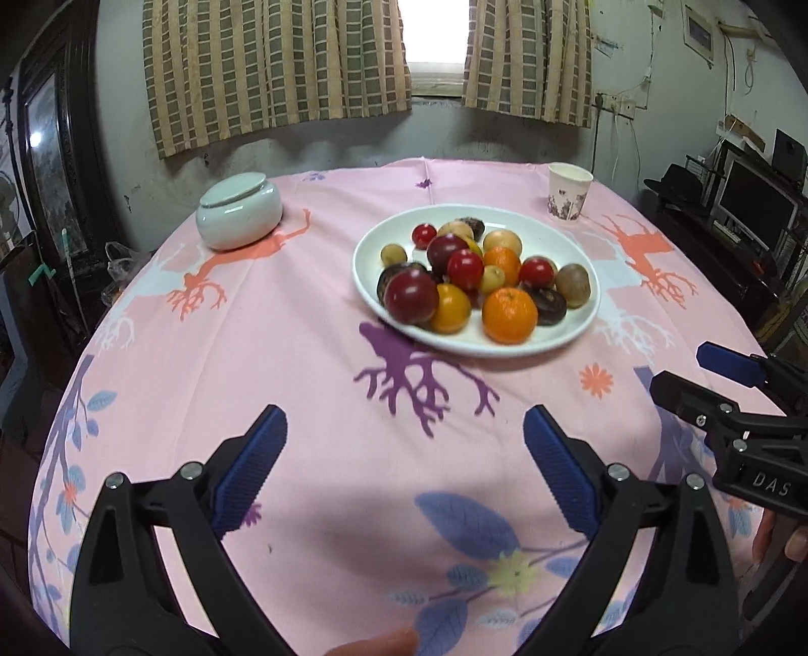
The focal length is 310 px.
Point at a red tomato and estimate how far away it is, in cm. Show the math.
Position in the image: (467, 267)
Edge pixels: (456, 286), (473, 253)
Size in the image = √((473 − 456)² + (286 − 253)²) = 37 px
Real size ≈ 3.0 cm
Depth = focal length × real size ÷ size in the image = 310 × 3.0 ÷ 37 = 25.1 cm
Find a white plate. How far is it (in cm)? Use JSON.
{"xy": [540, 240], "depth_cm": 35.1}
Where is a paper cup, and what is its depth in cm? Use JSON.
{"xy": [570, 180], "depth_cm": 35.7}
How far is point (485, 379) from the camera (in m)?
0.23
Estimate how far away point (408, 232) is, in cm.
36.7
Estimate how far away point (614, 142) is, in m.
0.88
